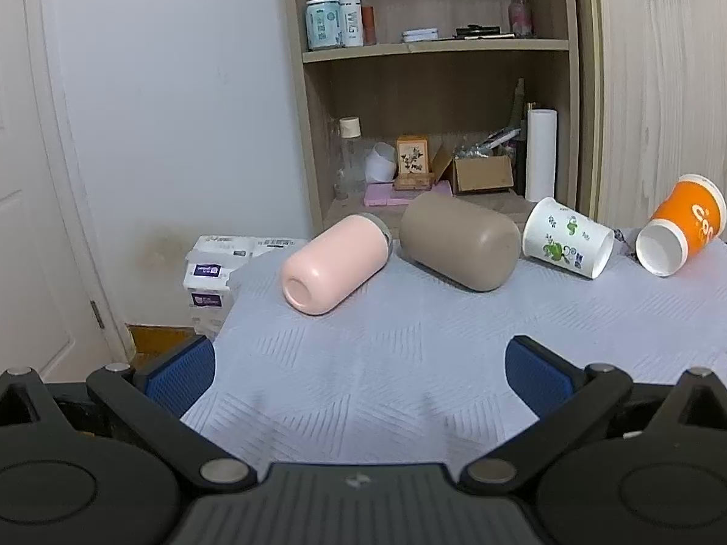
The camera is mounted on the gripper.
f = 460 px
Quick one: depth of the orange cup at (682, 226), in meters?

0.381 m

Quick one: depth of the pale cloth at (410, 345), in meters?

0.356 m

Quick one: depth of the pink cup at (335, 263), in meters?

0.403 m

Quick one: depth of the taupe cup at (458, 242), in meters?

0.405 m

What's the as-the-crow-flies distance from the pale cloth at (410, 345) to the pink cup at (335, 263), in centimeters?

9.9 cm

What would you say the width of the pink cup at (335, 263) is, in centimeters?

6.1 cm

